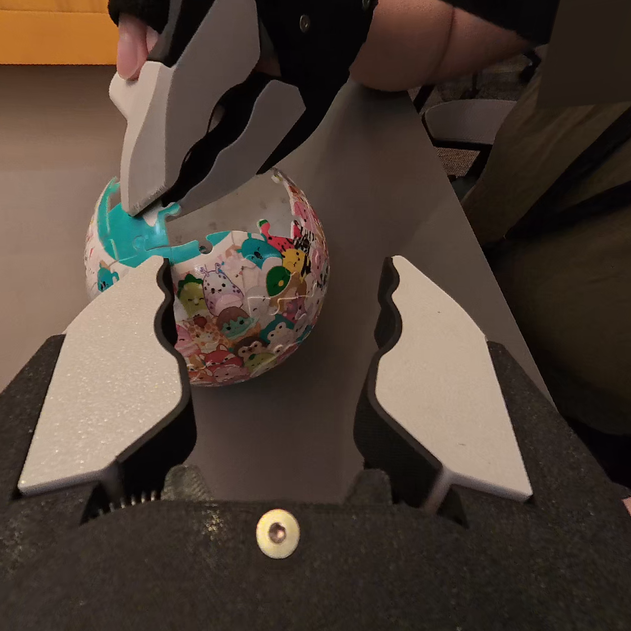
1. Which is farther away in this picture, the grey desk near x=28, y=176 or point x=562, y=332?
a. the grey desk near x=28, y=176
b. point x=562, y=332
b.
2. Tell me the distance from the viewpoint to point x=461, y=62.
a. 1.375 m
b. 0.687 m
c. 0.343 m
c.
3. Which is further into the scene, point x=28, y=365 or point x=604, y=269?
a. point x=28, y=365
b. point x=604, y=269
b.
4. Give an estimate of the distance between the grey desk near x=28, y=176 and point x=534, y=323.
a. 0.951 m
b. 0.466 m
b.
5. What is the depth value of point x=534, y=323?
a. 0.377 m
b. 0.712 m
a.
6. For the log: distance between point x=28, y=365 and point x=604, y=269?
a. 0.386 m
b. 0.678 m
a.
